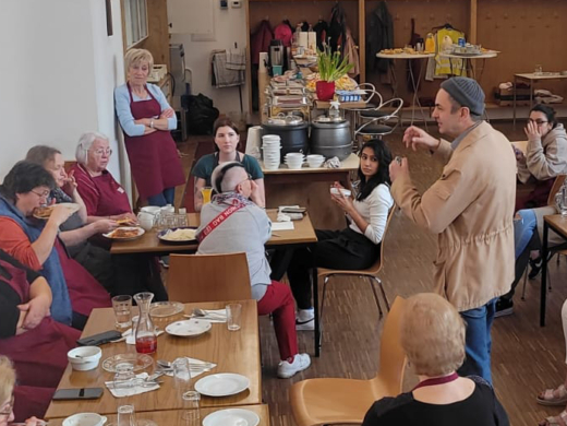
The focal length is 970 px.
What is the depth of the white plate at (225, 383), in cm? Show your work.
Opposite edges: (193, 385), (250, 385)
Actual size ≈ 19.7 cm
Size in pixels = 250 - 193 = 57 px
Distance from the camera = focal length · actual size / size in pixels = 970 · 19.7 / 57 = 335.2 cm
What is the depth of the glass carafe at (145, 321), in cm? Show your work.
Opposite edges: (145, 292), (145, 355)
Actual size ≈ 23.4 cm
Size in pixels = 355 - 292 = 63 px
Distance from the camera = focal length · actual size / size in pixels = 970 · 23.4 / 63 = 360.3 cm
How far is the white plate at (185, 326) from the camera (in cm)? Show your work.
Opposite edges: (165, 331), (211, 325)
Actual size ≈ 18.8 cm
Size in pixels = √((211 - 165)² + (331 - 325)²) = 46 px
Distance from the camera = focal length · actual size / size in pixels = 970 · 18.8 / 46 = 396.4 cm
